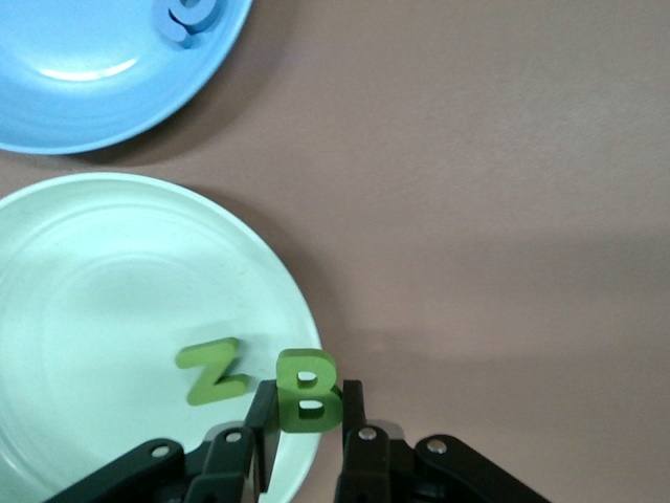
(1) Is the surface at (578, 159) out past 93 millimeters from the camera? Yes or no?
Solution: Yes.
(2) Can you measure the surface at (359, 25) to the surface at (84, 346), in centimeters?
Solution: Roughly 21.6 centimeters in a straight line.
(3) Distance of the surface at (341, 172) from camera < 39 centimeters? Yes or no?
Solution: Yes.
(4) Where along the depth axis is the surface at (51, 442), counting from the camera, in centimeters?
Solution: I'd say 21.6 centimeters.
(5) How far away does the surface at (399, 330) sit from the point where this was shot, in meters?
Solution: 0.211 meters, roughly.
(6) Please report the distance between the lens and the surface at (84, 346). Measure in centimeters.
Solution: Around 21.2 centimeters.
